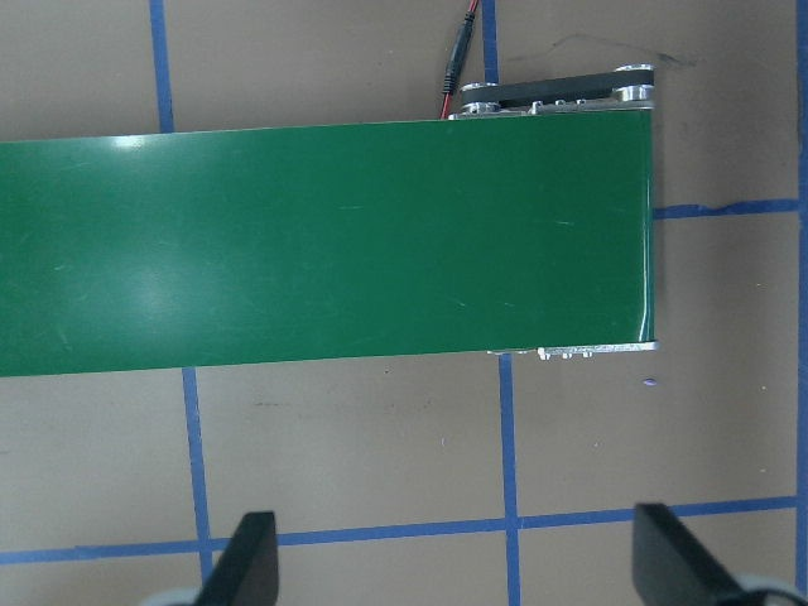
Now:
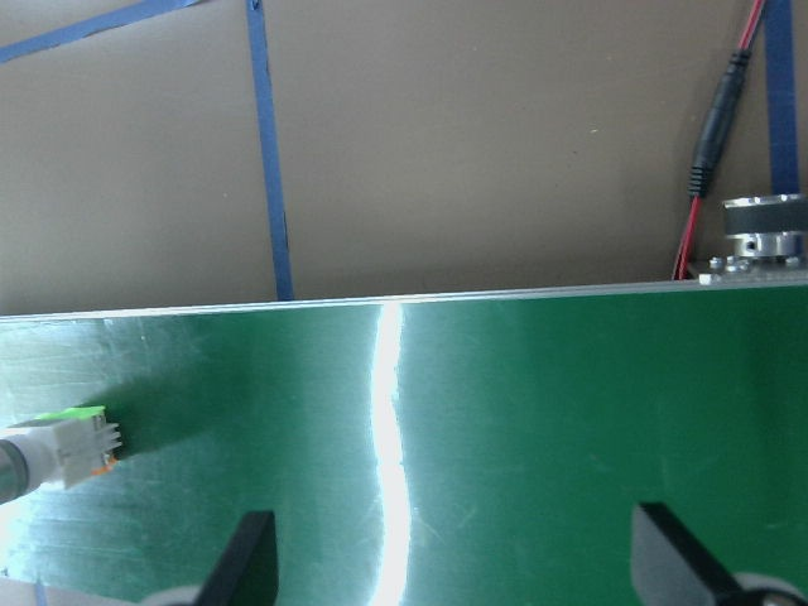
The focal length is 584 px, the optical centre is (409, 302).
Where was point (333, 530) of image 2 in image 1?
[227, 293]
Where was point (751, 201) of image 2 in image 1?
[474, 85]
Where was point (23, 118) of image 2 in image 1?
out of view
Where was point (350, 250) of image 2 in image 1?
[224, 121]
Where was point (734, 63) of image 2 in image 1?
[466, 19]
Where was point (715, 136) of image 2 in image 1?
[457, 59]
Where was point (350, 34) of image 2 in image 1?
out of view
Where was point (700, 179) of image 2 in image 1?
[449, 83]
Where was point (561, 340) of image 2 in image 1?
[378, 153]
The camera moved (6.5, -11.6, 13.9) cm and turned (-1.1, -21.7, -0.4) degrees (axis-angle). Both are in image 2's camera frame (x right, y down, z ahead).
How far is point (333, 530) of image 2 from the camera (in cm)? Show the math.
Match in image 1: (227, 293)
Lens distortion: small
Without the rotation = (227, 293) rotated by (1.1, 21.7, 0.4) degrees = (454, 282)
Shift in y = 282 - 530 = -248 px
Pixels from centre = 282 - 302 = -20 px
Depth = (focal length * move down - pixels from centre * move ahead) / shift = (584 * (-11.6) - (-20) * 13.9) / (-248) = (-6774.4 - (-278)) / (-248) = -6496.4 / (-248) = 26.2 cm
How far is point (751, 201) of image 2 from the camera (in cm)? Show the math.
Match in image 1: (474, 85)
Lens distortion: small
Without the rotation = (474, 85) rotated by (1.1, 21.7, 0.4) degrees = (724, 45)
Shift in y = 45 - 201 = -156 px
Pixels from centre = 45 - 302 = -257 px
Depth = (focal length * move down - pixels from centre * move ahead) / shift = (584 * (-11.6) - (-257) * 13.9) / (-156) = (-6774.4 - (-3572.3)) / (-156) = -3202.1 / (-156) = 20.5 cm
